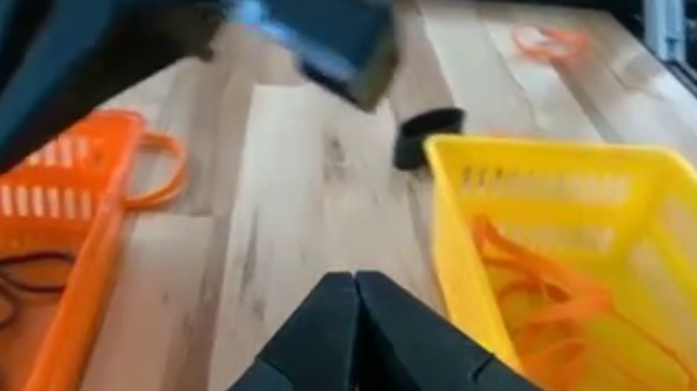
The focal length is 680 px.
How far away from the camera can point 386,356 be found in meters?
0.081

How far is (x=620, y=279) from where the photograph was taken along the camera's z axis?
31.3 centimetres

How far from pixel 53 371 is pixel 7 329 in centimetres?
8.2

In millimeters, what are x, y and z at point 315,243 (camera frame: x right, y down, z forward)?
(-16, 22, 316)

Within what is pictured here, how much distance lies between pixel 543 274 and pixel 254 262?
124mm

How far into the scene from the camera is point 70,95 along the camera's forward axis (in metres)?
0.190

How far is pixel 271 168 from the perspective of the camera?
363 millimetres

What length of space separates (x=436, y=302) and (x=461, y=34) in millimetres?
317

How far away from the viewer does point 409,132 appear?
0.381 m

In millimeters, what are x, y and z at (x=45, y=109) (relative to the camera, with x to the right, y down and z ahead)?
(-87, -25, 188)

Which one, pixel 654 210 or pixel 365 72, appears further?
pixel 654 210

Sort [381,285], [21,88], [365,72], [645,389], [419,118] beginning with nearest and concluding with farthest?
[381,285] < [365,72] < [21,88] < [645,389] < [419,118]

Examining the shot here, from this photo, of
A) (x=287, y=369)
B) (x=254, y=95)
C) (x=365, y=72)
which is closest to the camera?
(x=287, y=369)

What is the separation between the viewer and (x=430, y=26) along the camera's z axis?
55.7 centimetres

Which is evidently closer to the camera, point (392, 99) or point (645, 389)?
point (645, 389)

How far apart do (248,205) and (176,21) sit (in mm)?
154

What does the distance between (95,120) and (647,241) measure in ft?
0.805

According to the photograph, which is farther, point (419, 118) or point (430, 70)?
point (430, 70)

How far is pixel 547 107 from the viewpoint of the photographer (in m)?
0.461

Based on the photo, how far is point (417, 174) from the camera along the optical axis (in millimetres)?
375

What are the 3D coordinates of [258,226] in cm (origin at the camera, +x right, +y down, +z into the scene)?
(-4.3, 1.5, 32.0)

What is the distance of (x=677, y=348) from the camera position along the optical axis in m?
0.279

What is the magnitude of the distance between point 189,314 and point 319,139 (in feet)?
0.513
